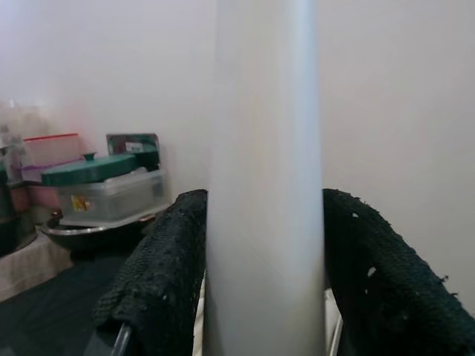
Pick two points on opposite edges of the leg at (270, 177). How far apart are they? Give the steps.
Real size: about 3.0 cm
Edges: (210, 178), (321, 177)
Size in the image = sqrt((321 - 210)^2 + (178 - 177)^2) = 111 px
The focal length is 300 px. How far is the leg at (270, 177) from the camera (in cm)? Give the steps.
Distance from the camera = focal length * real size / size in the image = 300 * 3.0 / 111 = 8.1 cm
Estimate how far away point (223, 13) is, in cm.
8.4
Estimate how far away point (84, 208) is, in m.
0.865
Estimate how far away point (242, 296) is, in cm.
7.2
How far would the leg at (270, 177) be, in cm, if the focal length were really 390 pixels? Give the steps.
Distance from the camera = focal length * real size / size in the image = 390 * 3.0 / 111 = 10.5 cm
